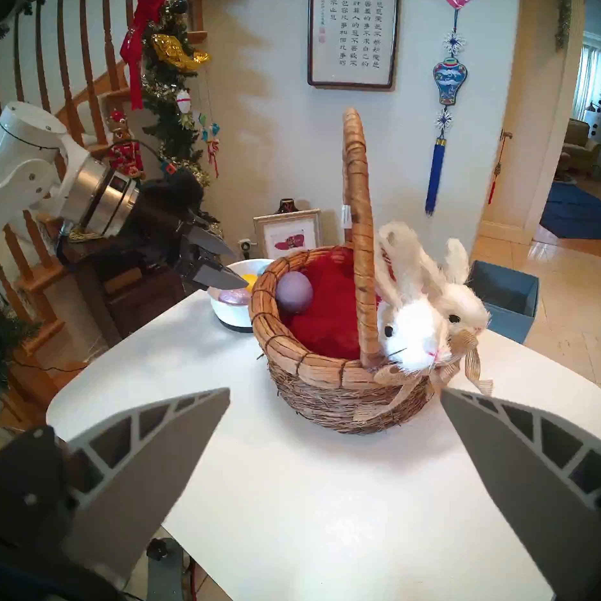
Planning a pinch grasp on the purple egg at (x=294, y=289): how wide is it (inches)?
Somewhere near 1.6 in.

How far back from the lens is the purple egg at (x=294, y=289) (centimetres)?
34.1 cm, roughly.

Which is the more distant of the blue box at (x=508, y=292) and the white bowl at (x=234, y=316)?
The blue box, I'd say.

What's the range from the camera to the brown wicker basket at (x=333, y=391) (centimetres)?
Looks like 27.5 cm.

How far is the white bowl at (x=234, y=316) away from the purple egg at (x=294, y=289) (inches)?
Roughly 5.6 in in a straight line.

